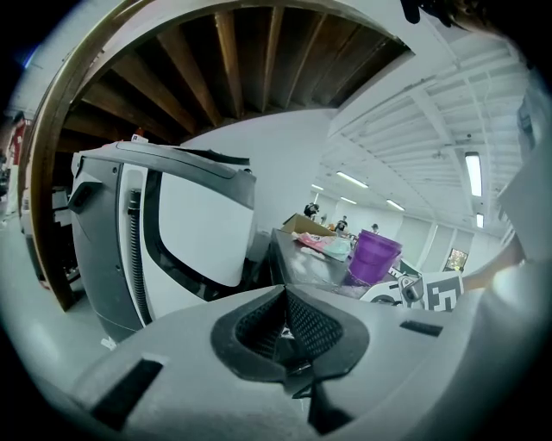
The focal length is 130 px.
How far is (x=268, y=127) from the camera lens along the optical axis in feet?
4.453

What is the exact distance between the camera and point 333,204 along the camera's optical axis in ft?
22.135

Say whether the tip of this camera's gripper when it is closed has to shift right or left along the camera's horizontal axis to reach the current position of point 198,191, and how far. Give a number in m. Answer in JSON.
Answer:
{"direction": "left", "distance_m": 0.197}

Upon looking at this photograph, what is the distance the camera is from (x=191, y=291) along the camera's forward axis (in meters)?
0.298

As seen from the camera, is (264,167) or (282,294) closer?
(282,294)

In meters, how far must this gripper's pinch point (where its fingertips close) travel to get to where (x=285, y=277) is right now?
0.235

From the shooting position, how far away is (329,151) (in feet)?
9.632

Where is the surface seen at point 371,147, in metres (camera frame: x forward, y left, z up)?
(2.097, -1.790, 1.449)

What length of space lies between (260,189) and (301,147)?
2.474 feet

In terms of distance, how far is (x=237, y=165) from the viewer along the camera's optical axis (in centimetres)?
52.0

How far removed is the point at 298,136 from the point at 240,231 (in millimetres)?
1577

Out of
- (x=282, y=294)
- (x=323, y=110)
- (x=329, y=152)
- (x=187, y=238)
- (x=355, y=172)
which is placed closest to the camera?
(x=282, y=294)

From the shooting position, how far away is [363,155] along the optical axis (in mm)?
2470

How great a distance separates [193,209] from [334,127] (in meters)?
2.265

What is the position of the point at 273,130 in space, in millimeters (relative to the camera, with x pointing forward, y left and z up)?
(1382, 88, 1078)

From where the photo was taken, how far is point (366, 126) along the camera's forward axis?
1611 millimetres

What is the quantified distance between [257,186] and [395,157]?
2744 mm

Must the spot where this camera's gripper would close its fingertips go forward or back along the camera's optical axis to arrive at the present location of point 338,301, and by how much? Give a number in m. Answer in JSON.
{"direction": "back", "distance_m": 0.035}

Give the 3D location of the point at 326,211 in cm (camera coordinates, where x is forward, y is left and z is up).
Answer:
(674.6, -241.2, 47.3)

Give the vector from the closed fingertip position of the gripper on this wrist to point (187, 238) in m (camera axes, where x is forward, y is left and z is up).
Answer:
(0.169, 0.238, 0.009)

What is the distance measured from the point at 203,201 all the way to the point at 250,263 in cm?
109.5

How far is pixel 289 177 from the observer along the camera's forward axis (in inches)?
62.88

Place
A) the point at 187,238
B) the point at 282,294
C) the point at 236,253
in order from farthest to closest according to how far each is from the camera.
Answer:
1. the point at 236,253
2. the point at 187,238
3. the point at 282,294

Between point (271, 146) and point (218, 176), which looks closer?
point (218, 176)

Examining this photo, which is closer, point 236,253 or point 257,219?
point 236,253

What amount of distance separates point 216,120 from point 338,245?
1660mm

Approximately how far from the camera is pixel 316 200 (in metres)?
6.654
